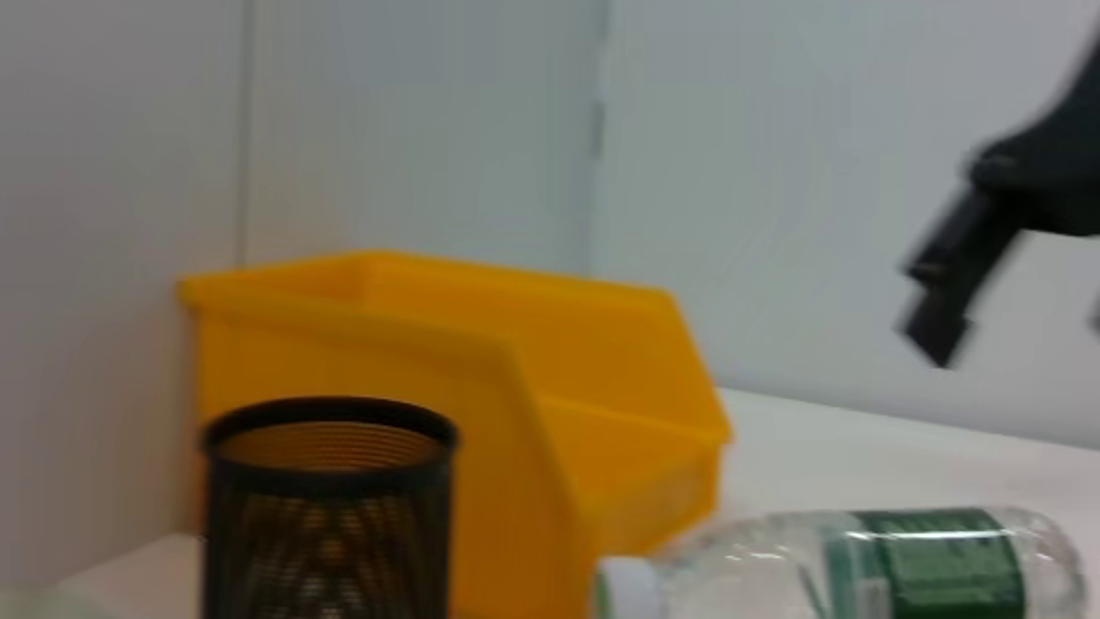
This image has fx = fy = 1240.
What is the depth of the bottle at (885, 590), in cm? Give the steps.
True size: about 17.9 cm
Endpoints: (595, 590), (1084, 590)
Size in pixels = 1084 - 595 = 489 px
Depth = focal length * true size / size in pixels = 1240 * 17.9 / 489 = 45.4 cm
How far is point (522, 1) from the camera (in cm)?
81.8
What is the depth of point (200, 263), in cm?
58.0
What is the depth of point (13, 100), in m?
0.481
